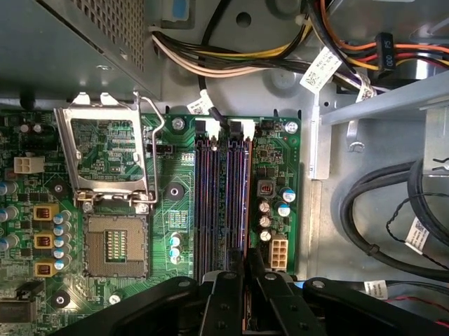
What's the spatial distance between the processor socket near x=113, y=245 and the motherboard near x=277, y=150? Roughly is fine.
124 mm
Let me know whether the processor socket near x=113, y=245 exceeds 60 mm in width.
No
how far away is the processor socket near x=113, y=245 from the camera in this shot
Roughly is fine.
181 mm
